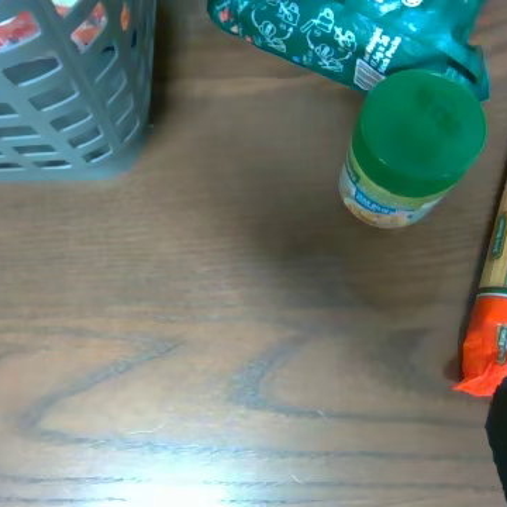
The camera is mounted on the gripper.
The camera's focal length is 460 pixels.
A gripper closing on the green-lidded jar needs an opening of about 59 mm.
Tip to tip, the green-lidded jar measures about 92 mm.
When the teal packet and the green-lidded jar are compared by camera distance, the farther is the teal packet.
